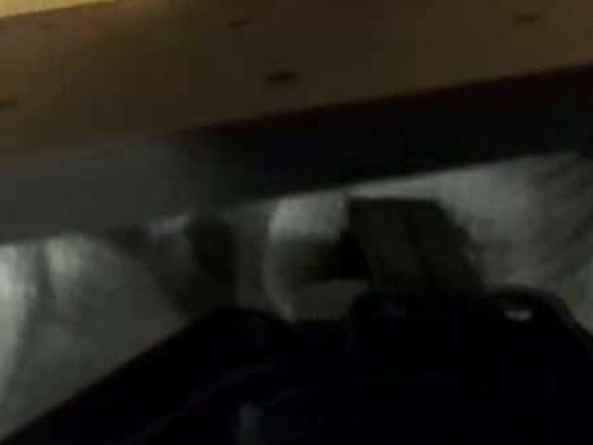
far object the spot at (121,200) vs the spot at (61,370) = spot at (61,370)
range offset the spot at (358,234) behind the spot at (89,180) (inches) = 2
the spot at (487,139) distance from viewpoint (inches) = 5
Distance (the spot at (61,370), the spot at (573,136)) (inches) = 4
